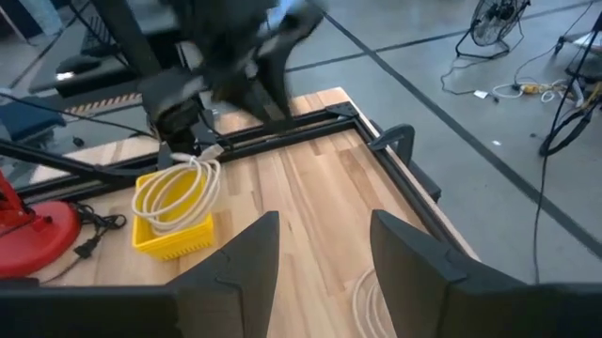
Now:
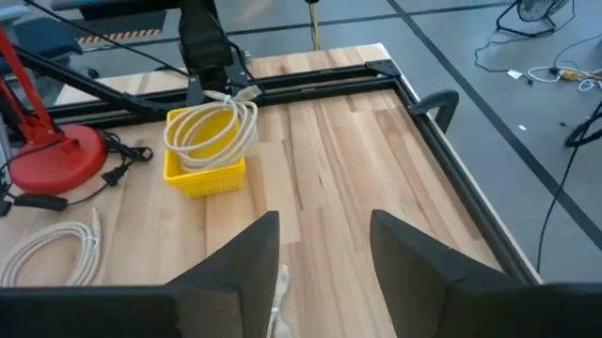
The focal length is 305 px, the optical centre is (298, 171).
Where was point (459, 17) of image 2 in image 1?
[421, 48]
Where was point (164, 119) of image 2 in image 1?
[134, 186]
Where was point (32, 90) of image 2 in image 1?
[2, 175]
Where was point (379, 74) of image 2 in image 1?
[339, 116]
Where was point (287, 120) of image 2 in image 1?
[255, 171]
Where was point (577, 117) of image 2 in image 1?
[545, 127]
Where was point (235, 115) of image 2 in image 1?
[199, 174]
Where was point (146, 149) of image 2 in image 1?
[119, 216]
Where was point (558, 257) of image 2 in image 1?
[555, 267]
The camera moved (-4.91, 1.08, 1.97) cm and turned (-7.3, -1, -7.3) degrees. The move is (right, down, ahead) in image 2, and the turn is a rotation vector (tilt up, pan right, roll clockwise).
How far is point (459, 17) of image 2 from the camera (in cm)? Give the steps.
Same point in image 1: (421, 48)
Lens distortion: small
With the camera's turn undone = (421, 48) rotated by (7.3, 1, 7.3) degrees = (453, 18)
Disparity in x = 453 − 459 = -6 px, too small to triangulate
Estimated depth ≈ 264.9 cm
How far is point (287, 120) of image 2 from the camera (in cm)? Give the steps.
Same point in image 1: (255, 171)
Lens distortion: small
With the camera's turn undone = (255, 171) rotated by (7.3, 1, 7.3) degrees = (263, 127)
Disparity in x = 263 − 287 = -24 px
Pixels from centre = 263 − 298 = -35 px
Depth = (focal length × move right − pixels from centre × move ahead) ÷ disparity = (305 × (-4.91) − (-35) × 1.97) ÷ (-24) = (-1497.55 − (-68.95)) ÷ (-24) = -1428.6 ÷ (-24) = 59.5 cm
